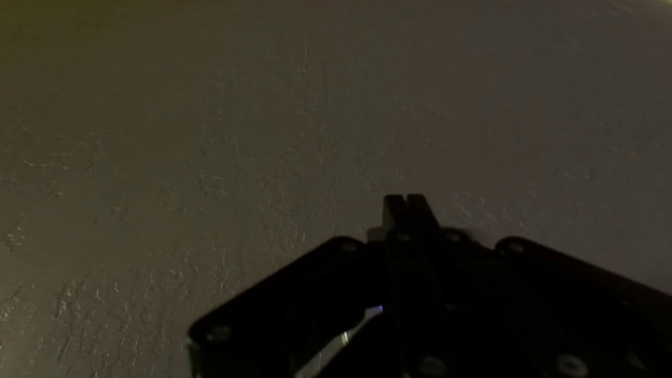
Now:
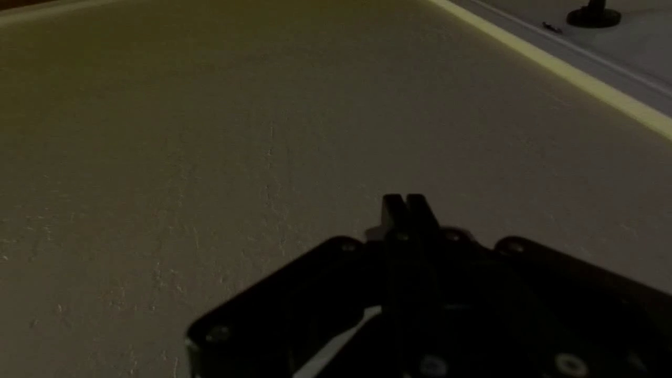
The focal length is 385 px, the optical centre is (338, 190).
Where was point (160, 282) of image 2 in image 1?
[205, 186]
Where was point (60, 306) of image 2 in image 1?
[118, 207]
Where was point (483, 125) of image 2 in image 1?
[532, 33]
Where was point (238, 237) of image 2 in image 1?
[276, 146]
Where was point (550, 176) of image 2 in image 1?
[603, 82]
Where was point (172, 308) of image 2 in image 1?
[219, 208]
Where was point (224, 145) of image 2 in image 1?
[259, 63]
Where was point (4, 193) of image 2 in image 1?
[57, 113]
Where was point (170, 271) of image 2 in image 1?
[214, 177]
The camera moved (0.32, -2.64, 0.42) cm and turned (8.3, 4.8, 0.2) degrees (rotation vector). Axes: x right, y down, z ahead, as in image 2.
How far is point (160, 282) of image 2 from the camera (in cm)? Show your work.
Same point in image 1: (205, 186)
Lens distortion: small
With the camera's turn undone = (205, 186) rotated by (-8.3, -4.8, -0.2) degrees = (166, 243)
Disparity in y = 243 - 282 = -39 px
Pixels from centre = 243 - 190 = 53 px
Depth = (focal length × move down - pixels from centre × move ahead) / disparity = (385 × (-2.64) - 53 × 0.42) / (-39) = (-1016.4 - 22.26) / (-39) = -1038.66 / (-39) = 26.6 cm
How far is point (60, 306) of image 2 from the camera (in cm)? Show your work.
Same point in image 1: (118, 207)
Lens distortion: small
With the camera's turn undone = (118, 207) rotated by (-8.3, -4.8, -0.2) degrees = (69, 267)
Disparity in y = 267 - 306 = -39 px
Pixels from centre = 267 - 190 = 77 px
Depth = (focal length × move down - pixels from centre × move ahead) / disparity = (385 × (-2.64) - 77 × 0.42) / (-39) = (-1016.4 - 32.34) / (-39) = -1048.74 / (-39) = 26.9 cm
